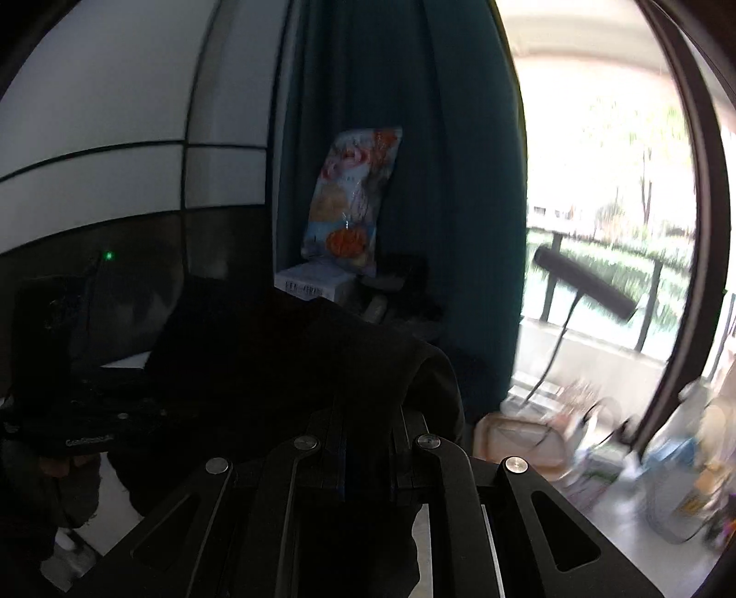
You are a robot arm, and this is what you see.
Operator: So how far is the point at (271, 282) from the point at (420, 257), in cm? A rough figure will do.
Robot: ~34 centimeters
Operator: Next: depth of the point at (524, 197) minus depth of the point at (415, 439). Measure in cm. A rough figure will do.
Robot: Around 23 centimeters, I think.
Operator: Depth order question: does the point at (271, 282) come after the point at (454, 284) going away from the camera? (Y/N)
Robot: Y
